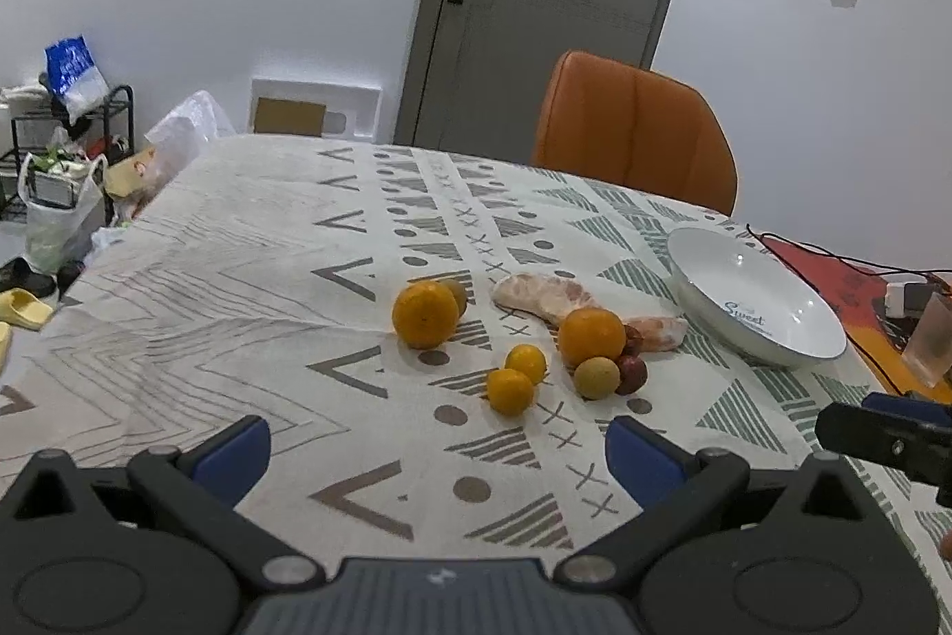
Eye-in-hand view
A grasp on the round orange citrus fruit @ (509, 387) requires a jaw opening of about 1.0in.
